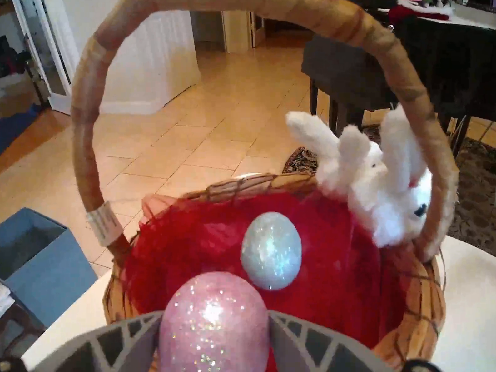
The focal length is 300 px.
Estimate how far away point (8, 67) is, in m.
3.774
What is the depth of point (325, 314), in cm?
19.6
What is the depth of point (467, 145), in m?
1.869
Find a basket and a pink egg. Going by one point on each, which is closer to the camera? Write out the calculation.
Basket: pixel (422, 311), depth ≈ 17.3 cm
Pink egg: pixel (213, 349), depth ≈ 10.6 cm
Compare the depths: 10.6 < 17.3
Closer: pink egg
